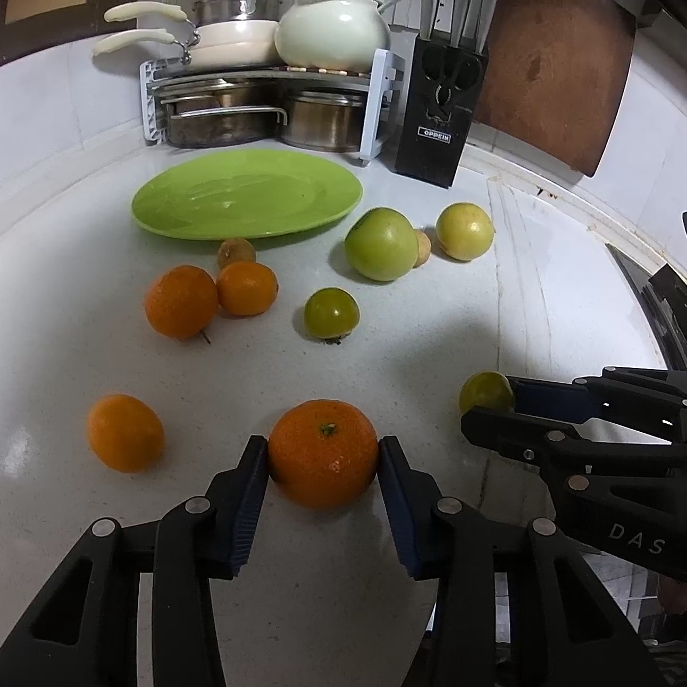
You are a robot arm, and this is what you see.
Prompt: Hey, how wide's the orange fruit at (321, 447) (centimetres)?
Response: It measures about 3.7 centimetres.

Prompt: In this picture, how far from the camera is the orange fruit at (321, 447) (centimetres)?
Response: 10.2 centimetres, roughly.

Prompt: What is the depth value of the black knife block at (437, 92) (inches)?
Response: 10.8 inches from the camera.

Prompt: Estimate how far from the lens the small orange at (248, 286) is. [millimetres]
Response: It's about 169 millimetres away.

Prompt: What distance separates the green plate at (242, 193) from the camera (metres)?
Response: 0.285 metres, roughly.

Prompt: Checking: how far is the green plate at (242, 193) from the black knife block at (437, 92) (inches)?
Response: 10.5 inches or so.

